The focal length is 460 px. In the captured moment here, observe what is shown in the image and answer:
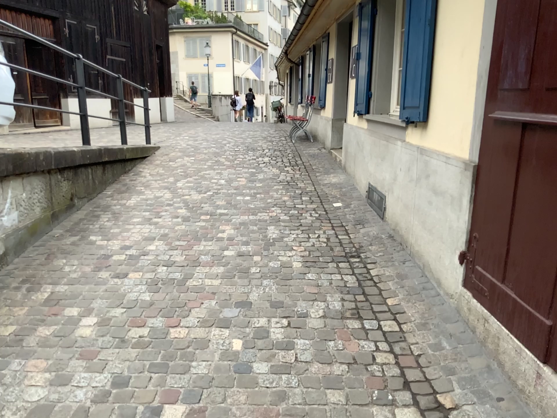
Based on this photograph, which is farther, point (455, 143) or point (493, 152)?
point (455, 143)

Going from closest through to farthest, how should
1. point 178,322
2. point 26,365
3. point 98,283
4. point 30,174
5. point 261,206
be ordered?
point 26,365 < point 178,322 < point 98,283 < point 30,174 < point 261,206

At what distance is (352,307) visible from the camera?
9.44 ft

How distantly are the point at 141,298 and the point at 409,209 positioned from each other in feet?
6.48

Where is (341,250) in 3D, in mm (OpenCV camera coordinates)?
(560, 340, 3771)

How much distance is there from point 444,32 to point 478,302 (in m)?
1.60

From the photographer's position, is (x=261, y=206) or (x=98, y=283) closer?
(x=98, y=283)

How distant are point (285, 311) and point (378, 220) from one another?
6.12ft

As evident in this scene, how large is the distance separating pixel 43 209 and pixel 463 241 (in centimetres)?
341

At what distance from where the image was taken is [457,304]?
2578 mm

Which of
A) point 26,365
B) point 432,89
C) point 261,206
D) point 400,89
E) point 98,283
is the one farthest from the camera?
point 261,206

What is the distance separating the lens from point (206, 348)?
244 centimetres

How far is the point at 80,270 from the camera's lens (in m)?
3.34

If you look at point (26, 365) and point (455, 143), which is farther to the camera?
point (455, 143)

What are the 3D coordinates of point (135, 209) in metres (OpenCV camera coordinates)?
(-1.45, 0.00, 4.78)

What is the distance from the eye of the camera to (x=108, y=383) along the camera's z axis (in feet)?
7.04

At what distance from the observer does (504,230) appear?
2.07 m

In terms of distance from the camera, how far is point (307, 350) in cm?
242

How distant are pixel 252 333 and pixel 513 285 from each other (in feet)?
4.45

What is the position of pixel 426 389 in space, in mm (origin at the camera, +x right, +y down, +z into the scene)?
(712, 842, 2131)

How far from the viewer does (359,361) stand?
2342 mm

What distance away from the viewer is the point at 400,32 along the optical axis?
11.2 ft

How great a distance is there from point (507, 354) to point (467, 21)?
170cm
